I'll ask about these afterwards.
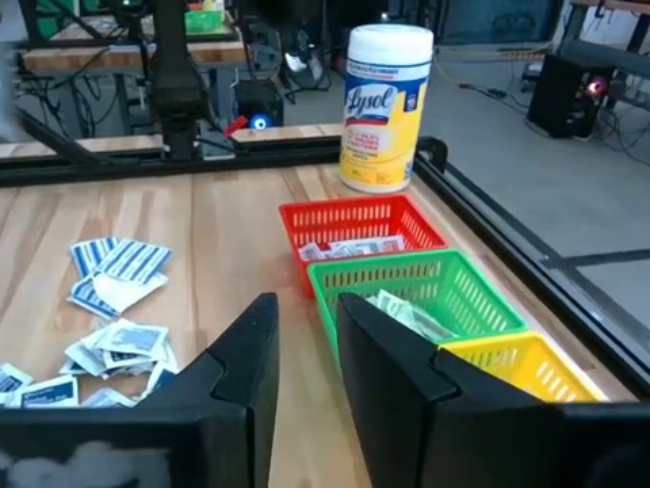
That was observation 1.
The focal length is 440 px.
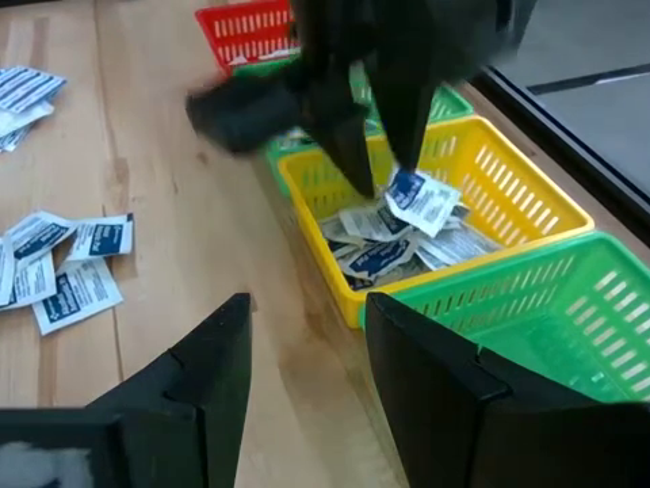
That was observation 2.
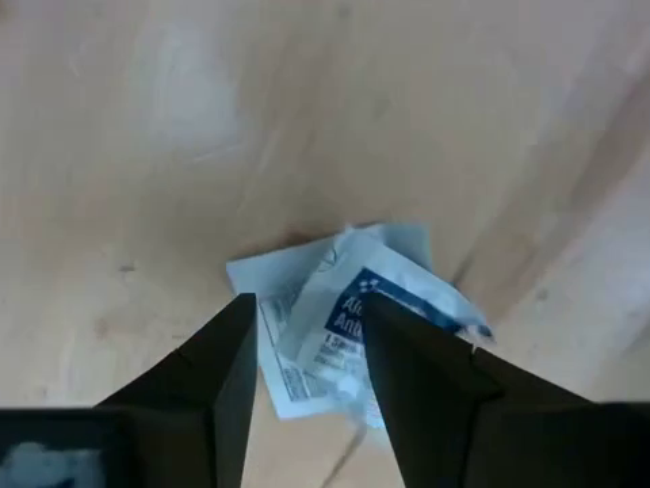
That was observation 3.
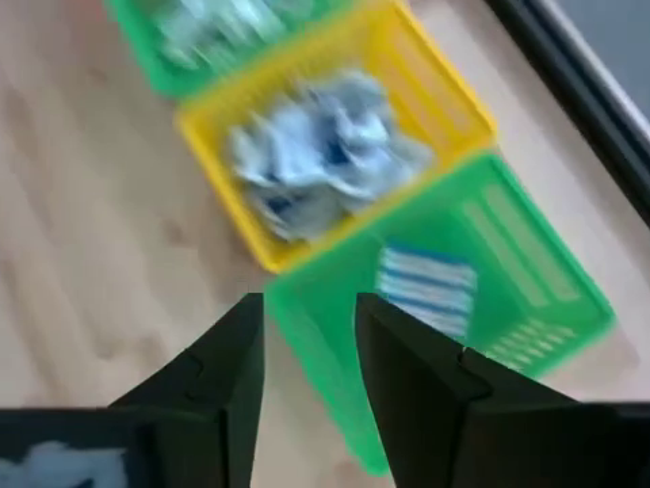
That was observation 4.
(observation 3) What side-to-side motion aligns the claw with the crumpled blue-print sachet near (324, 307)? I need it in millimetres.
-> 1 mm to the right
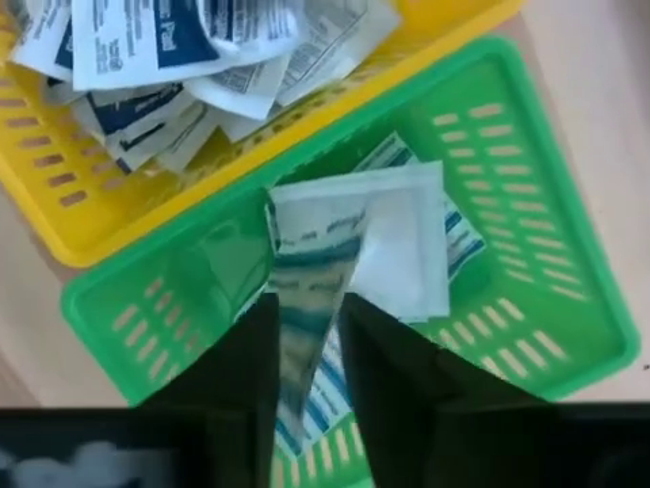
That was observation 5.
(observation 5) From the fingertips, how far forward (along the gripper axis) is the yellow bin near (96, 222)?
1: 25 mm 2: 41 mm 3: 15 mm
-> 2: 41 mm
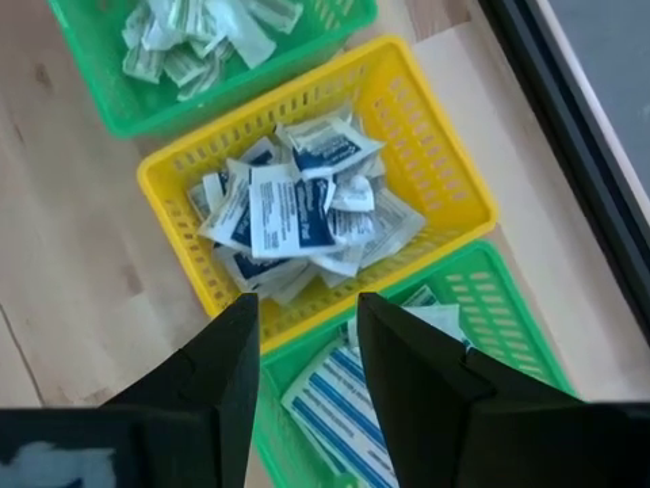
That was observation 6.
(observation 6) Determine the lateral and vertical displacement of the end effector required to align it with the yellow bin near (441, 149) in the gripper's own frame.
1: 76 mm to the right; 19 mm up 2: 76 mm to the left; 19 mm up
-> 1: 76 mm to the right; 19 mm up
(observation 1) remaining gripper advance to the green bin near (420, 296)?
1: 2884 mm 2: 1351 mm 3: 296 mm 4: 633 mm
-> 3: 296 mm
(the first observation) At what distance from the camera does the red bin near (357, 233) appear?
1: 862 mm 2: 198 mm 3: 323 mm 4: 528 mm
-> 4: 528 mm
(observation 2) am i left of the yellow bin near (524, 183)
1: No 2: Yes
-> 2: Yes
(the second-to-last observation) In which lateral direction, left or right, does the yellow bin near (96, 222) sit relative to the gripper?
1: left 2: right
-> 1: left
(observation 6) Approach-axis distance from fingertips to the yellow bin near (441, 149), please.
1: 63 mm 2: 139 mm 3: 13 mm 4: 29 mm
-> 2: 139 mm
